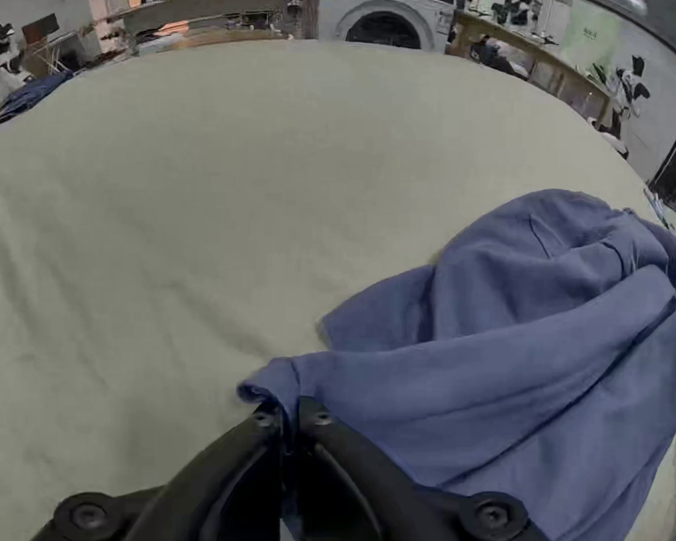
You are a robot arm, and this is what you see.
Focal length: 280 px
true distance point 413,53 to point 340,138: 62.0 cm
true distance point 392,123 to point 299,305: 23.7 cm
true distance point 112,143 to point 87,98: 28.2 cm
deeper object, point 413,53 vs point 299,305: Point 413,53
